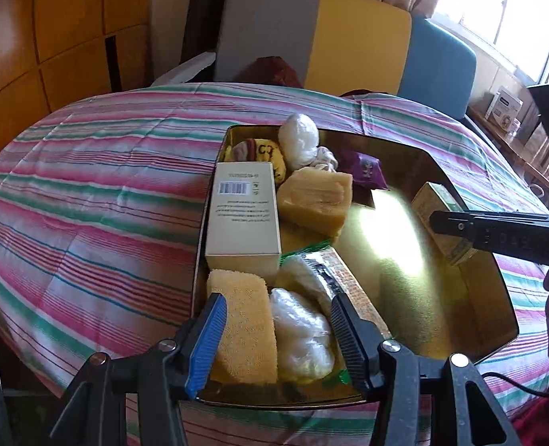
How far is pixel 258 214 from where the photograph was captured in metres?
0.177

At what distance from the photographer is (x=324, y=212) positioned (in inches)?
8.20

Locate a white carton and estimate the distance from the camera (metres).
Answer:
[244, 214], 0.176 metres

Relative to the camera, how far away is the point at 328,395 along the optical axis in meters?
0.142

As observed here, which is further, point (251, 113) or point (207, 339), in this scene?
point (251, 113)

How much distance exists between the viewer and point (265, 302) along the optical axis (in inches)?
5.23

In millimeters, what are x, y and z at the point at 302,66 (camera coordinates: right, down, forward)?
(105, -613, 811)

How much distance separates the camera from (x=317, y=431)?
0.404ft

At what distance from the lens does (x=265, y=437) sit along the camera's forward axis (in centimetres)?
12.0

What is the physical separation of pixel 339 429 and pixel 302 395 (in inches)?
1.59

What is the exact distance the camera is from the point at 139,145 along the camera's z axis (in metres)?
0.318

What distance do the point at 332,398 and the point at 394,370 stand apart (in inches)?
4.50

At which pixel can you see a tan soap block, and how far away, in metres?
(316, 202), 0.215 metres

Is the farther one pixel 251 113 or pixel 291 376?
pixel 251 113

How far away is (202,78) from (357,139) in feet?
2.912

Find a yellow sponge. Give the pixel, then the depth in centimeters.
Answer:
(244, 329), 11.9 centimeters

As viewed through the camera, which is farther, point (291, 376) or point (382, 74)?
point (382, 74)

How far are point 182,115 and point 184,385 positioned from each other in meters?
0.421

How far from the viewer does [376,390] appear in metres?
0.058

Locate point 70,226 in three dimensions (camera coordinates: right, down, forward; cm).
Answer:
(-23.9, 0.1, 21.4)
